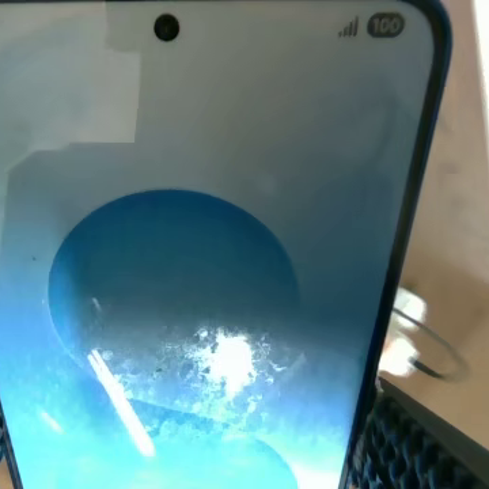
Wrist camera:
(1) Quick one: fingertip distance to the phone at (175, 143)? I need it in millimetres. Just the number.
Solution: 57
